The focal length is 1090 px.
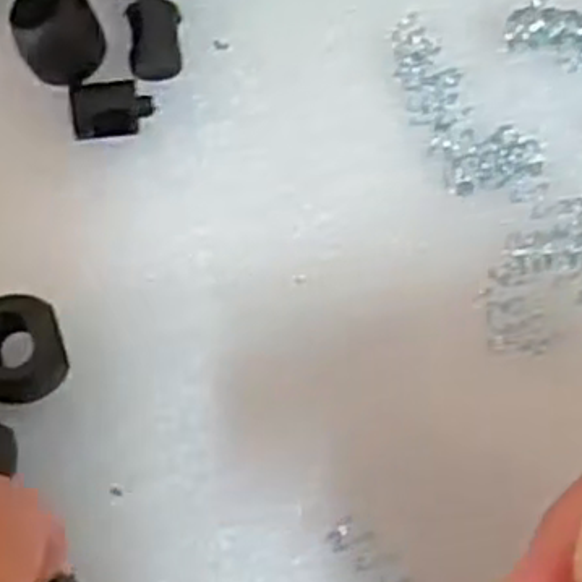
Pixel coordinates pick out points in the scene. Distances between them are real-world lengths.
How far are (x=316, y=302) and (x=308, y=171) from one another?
2.5cm

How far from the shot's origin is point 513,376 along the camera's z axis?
0.19 m

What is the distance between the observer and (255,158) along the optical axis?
7.88 inches

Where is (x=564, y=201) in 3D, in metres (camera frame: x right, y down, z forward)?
(0.048, -0.016, 0.195)

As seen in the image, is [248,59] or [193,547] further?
[248,59]

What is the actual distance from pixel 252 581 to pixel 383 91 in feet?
0.30

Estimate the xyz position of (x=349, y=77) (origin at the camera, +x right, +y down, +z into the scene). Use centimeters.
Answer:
(1.1, -4.0, 20.5)

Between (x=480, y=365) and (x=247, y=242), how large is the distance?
0.152 ft

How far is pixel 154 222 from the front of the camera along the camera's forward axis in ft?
0.64

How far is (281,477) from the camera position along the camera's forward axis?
18.3 cm

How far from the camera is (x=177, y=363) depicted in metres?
0.19

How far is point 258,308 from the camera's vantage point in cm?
19.2

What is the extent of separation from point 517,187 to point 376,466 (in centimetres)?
5.6

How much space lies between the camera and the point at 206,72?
8.05 inches

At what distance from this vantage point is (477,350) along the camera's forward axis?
18.7 cm

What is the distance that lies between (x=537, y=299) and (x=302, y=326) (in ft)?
0.13

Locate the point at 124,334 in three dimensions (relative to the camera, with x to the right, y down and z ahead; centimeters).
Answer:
(-2.9, 0.8, 18.9)

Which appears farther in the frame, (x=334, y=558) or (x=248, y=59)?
(x=248, y=59)

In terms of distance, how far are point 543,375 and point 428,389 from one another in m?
0.02

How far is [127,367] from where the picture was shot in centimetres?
18.7

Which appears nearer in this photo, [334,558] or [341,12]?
[334,558]
